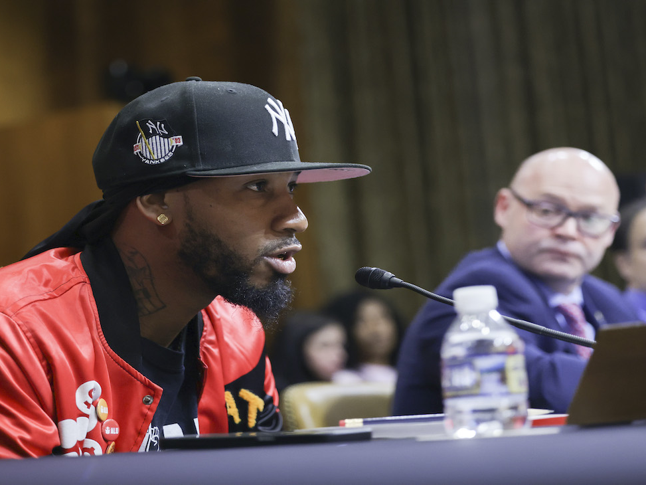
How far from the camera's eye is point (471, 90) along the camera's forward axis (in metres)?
9.57

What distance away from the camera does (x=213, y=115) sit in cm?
259

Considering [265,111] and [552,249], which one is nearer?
[265,111]

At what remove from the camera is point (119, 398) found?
2.52m

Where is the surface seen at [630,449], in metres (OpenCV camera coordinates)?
(0.20, 0.13, 1.15)

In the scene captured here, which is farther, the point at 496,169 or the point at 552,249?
the point at 496,169

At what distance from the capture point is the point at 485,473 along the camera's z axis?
1.13m

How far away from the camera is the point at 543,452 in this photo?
45.5 inches

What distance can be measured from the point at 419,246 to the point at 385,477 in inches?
334

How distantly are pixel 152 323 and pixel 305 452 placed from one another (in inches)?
61.2

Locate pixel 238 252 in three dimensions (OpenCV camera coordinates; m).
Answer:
(-0.13, 0.02, 2.71)

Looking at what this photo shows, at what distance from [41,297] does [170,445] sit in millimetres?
953

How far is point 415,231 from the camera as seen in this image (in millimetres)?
9659

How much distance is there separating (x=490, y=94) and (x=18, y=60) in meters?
2.56

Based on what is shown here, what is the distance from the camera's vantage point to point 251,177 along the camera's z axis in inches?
105

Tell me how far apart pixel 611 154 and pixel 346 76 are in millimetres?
1503

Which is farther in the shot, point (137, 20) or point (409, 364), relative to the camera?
point (137, 20)

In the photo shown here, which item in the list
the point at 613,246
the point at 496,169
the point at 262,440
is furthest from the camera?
the point at 496,169

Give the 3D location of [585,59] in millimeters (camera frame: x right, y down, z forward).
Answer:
(1391, -968, 9468)

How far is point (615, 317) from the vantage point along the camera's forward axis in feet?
15.1

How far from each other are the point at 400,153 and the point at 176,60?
1383mm

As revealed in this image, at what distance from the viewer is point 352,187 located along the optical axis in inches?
381

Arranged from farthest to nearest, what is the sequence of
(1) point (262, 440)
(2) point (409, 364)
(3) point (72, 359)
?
(2) point (409, 364) → (3) point (72, 359) → (1) point (262, 440)
